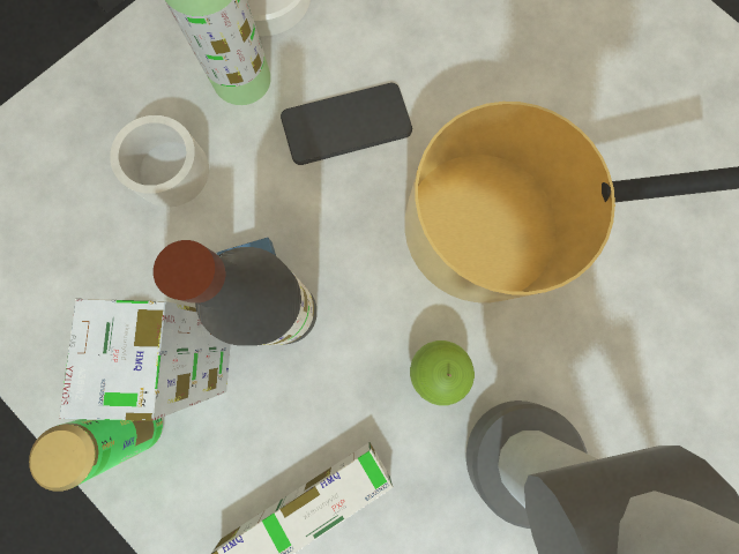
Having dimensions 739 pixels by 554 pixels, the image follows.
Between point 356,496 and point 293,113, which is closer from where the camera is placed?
point 356,496

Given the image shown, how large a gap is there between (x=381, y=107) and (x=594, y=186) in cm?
27.1

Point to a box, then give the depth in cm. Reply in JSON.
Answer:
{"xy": [140, 360], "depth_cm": 31.5}

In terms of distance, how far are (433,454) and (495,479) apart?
0.072 m

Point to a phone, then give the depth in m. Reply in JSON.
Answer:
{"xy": [345, 124], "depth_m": 0.533}

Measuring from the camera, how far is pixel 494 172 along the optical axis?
21.03 inches

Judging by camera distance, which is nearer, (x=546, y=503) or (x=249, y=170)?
(x=546, y=503)

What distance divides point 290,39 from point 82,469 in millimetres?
537

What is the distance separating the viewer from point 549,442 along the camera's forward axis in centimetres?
40.1

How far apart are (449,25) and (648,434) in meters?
0.577

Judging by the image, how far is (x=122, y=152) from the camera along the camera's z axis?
1.589ft

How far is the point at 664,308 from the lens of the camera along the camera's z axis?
0.518 m

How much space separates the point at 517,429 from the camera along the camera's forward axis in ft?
1.497

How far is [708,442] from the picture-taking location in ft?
1.625

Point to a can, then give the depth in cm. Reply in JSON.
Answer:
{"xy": [88, 449], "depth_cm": 34.8}

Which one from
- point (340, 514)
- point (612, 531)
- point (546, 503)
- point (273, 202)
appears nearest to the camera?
point (612, 531)

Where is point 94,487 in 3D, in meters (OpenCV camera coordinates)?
(-0.307, 0.235, 0.466)

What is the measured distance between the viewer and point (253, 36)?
1.506 ft

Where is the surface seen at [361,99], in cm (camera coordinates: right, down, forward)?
(-1.0, -22.8, 53.9)

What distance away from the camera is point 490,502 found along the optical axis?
1.457 ft
